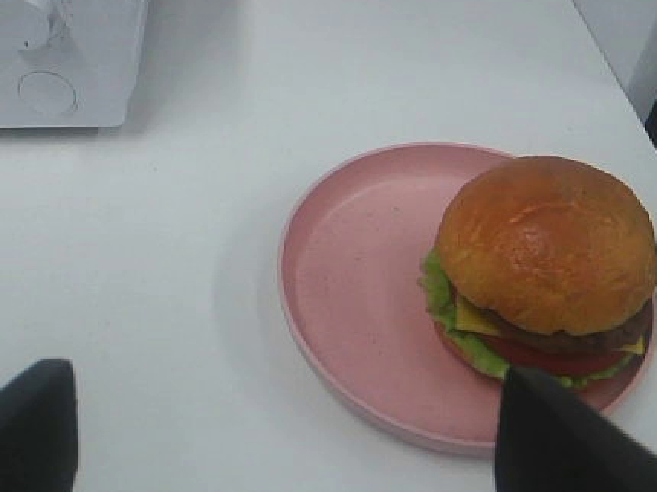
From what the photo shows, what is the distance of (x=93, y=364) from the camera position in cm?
41.3

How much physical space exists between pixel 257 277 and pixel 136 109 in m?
0.18

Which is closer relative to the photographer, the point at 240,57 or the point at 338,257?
the point at 338,257

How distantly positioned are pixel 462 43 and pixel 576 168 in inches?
11.16

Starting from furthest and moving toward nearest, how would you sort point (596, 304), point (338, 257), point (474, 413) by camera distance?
point (338, 257) → point (474, 413) → point (596, 304)

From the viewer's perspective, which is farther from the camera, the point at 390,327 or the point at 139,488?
the point at 390,327

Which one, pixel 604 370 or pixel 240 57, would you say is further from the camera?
pixel 240 57

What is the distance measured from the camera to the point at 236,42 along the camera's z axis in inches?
24.00

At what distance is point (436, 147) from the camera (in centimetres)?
50.5

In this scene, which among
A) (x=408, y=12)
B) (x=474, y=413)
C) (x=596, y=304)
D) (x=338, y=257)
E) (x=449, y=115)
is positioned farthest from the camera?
(x=408, y=12)

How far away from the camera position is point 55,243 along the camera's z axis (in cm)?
46.5

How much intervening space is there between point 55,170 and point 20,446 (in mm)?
443

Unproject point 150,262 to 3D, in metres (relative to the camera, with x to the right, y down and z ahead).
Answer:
(-0.108, 0.010, 0.460)

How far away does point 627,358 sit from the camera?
39.1cm

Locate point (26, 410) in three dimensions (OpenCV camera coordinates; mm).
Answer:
(-38, 21, 96)

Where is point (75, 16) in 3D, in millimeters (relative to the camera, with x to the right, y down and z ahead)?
(-150, -137, 445)

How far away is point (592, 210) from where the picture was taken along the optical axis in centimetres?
34.6

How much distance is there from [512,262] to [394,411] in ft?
0.34

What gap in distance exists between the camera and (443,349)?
0.42 m

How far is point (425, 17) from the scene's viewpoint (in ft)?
2.10

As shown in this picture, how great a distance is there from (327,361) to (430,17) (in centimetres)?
35.1

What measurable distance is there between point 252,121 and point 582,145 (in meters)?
0.23

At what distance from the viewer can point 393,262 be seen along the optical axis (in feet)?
1.51
